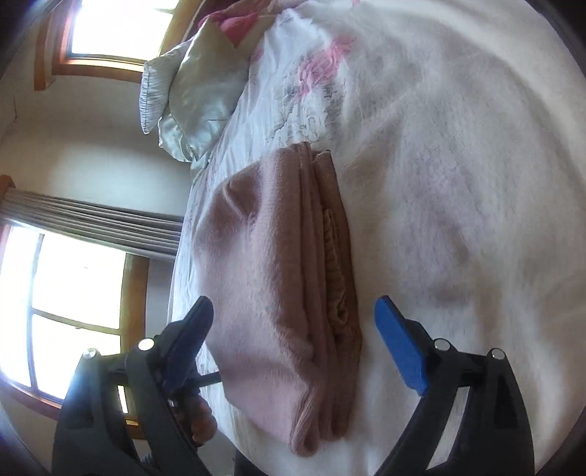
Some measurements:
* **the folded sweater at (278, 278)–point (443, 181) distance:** 0.118 meters.
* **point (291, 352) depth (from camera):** 0.128 meters.
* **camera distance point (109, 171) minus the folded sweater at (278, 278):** 1.250 meters.
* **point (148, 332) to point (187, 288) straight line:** 1.000 meters.
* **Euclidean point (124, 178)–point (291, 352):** 2.063 meters.
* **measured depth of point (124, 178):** 1.472 meters.
